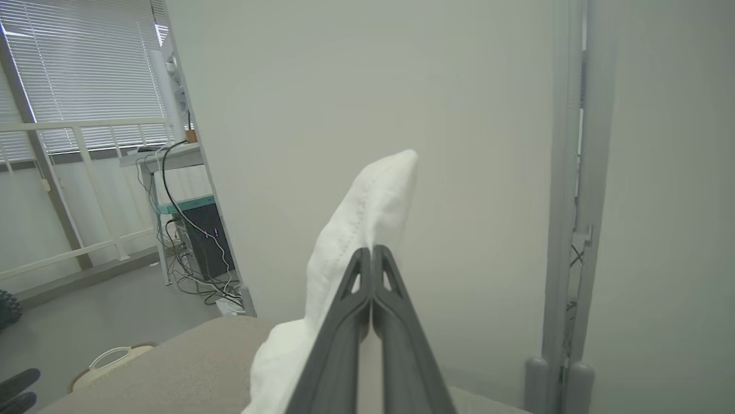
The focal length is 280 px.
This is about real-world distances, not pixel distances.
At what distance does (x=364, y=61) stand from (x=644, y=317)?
25.60 inches

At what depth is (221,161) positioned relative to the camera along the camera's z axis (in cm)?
91.5

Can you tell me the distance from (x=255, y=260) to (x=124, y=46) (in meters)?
2.640

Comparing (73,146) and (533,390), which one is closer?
(533,390)

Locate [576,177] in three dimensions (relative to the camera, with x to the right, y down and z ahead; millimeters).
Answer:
(319, -79, 425)

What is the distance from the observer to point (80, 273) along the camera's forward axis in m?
2.010

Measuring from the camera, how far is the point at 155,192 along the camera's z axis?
1.654 meters

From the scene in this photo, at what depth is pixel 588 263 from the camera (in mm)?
449

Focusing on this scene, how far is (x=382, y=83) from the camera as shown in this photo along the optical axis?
0.545 m

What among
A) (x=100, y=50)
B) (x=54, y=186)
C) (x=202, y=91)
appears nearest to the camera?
(x=202, y=91)

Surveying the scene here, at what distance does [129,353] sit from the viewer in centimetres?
91.4

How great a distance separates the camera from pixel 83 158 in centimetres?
206.1

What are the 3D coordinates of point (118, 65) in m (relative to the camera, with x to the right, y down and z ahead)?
(-2.046, -1.347, 2.247)

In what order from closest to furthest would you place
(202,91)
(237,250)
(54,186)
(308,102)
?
1. (308,102)
2. (202,91)
3. (237,250)
4. (54,186)

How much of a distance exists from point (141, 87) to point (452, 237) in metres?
3.062

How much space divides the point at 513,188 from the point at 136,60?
3201 millimetres

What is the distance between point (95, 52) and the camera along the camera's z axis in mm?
2118

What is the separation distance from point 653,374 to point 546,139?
42.2cm

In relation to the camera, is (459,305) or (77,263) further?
(77,263)

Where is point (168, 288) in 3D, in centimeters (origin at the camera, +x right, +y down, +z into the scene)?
(-125.2, 37.6, 177.5)

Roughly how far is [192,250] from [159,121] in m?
1.537

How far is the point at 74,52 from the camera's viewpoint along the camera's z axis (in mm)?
2015
